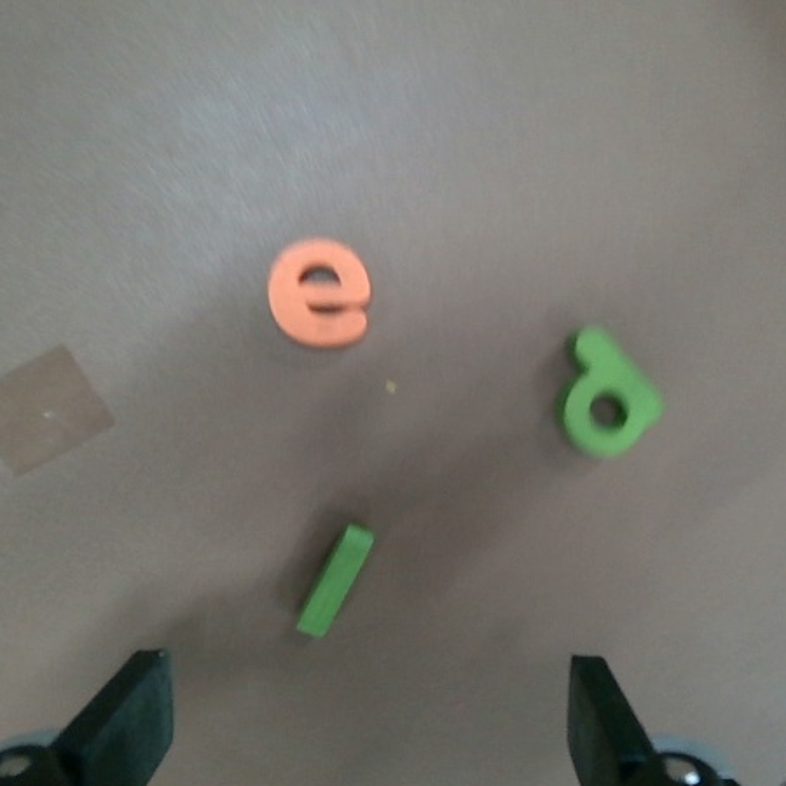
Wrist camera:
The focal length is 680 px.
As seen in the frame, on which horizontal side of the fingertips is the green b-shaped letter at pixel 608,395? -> right
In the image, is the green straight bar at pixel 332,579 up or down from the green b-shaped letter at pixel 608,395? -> down
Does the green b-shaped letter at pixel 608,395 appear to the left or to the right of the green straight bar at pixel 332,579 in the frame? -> right
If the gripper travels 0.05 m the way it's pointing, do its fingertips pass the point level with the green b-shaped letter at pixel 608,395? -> Yep.
